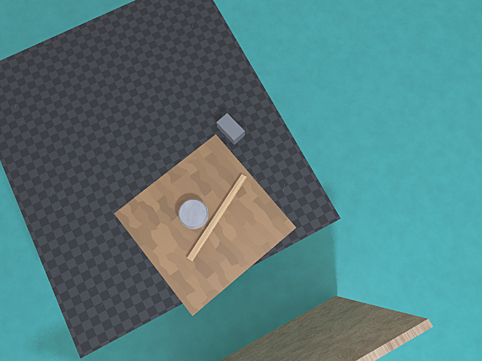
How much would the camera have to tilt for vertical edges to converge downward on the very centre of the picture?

13°

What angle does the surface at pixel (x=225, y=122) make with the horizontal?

0°

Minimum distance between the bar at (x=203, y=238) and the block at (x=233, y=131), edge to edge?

9.8cm

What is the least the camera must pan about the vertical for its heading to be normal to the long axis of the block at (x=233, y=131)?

47°

